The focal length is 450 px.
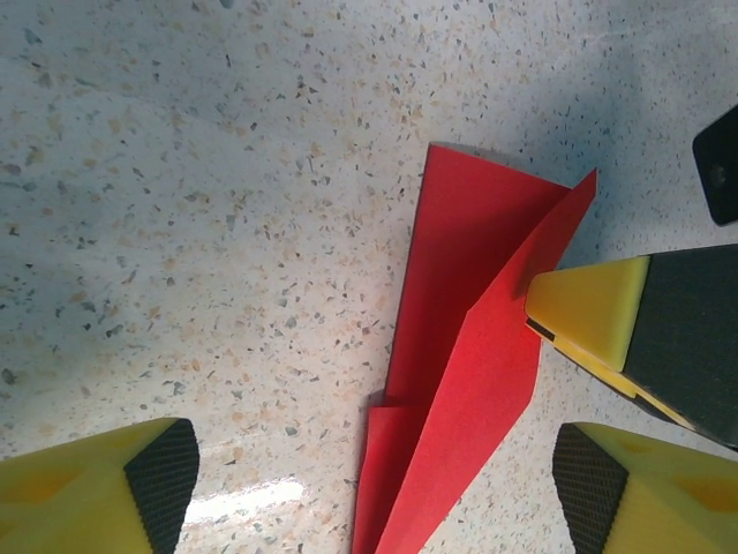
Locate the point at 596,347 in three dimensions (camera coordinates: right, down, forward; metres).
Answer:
(0.069, 0.022, 0.135)

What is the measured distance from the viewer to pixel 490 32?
17.7 cm

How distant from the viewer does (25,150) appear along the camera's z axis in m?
0.096

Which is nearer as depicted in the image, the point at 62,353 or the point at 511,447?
the point at 62,353

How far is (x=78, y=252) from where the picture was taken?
0.104 m

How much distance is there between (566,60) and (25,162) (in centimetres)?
21.6

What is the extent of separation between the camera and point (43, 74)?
0.316ft

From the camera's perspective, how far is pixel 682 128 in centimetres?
29.5

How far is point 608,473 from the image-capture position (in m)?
0.073

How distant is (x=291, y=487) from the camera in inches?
5.70

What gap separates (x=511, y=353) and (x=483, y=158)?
8.1 centimetres

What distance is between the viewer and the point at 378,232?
0.155 m

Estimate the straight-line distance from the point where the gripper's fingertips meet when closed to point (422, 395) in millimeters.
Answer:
79

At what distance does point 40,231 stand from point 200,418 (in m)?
0.062

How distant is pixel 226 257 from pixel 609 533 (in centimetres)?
10.5

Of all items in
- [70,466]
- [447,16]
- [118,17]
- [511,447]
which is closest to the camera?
[70,466]

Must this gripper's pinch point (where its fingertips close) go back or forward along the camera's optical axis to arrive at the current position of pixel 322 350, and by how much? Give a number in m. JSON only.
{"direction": "forward", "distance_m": 0.053}

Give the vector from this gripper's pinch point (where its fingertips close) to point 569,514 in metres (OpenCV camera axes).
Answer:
(0.038, 0.013, -0.005)

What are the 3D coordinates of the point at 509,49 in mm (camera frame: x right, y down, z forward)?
(58, -94, 185)

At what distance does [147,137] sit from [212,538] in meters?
0.113

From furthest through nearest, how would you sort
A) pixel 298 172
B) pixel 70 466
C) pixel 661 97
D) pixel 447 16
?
1. pixel 661 97
2. pixel 447 16
3. pixel 298 172
4. pixel 70 466

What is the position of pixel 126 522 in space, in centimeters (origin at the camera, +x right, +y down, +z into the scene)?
(-3.8, 3.8, 6.9)

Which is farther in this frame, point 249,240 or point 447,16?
point 447,16

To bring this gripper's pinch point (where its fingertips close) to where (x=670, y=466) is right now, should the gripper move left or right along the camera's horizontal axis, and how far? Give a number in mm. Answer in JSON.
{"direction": "right", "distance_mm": 46}

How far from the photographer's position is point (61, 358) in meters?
0.104

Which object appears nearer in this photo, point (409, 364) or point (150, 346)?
point (150, 346)

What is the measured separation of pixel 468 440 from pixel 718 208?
0.469 feet
